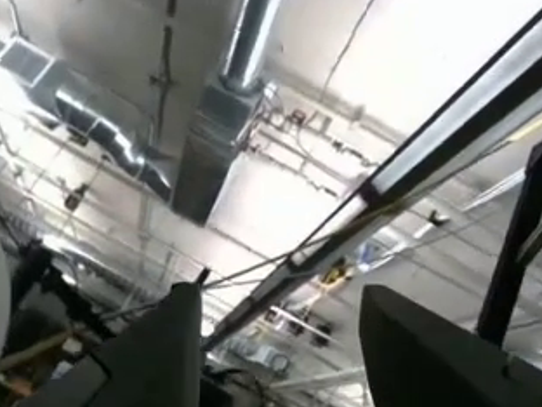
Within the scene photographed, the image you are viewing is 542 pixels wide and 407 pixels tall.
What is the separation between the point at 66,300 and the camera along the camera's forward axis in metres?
1.27

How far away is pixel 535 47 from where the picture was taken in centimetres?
143.2

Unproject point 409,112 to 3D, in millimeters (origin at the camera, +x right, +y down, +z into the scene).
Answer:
(612, -407, 2566)

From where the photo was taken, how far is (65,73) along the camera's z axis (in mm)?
3280

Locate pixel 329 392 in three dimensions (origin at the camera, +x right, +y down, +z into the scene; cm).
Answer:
(51.5, 170.0, 508.6)

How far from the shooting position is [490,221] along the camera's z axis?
2911mm

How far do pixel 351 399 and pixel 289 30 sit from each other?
3.59 metres

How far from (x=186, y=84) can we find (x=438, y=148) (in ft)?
5.25

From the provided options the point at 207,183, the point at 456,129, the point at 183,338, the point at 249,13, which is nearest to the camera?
the point at 183,338

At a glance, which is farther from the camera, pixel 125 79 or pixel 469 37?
pixel 125 79

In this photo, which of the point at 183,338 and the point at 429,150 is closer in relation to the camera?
the point at 183,338

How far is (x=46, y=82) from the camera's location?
3204 mm

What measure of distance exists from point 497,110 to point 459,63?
70.2 centimetres

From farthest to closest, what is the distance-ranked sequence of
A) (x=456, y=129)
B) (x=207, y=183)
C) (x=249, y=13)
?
(x=207, y=183), (x=249, y=13), (x=456, y=129)

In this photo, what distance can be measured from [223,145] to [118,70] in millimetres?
886

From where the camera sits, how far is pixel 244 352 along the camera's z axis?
5.38m

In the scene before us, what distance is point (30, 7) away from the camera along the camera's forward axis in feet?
9.98

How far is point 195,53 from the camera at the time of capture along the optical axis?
281.3 cm

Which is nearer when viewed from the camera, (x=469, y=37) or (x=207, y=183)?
(x=469, y=37)

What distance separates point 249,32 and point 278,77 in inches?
21.71

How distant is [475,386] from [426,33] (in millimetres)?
2314

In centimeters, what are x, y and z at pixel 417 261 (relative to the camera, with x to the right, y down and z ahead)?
(88.1, 35.4, 346.6)

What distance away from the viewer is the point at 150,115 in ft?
11.26
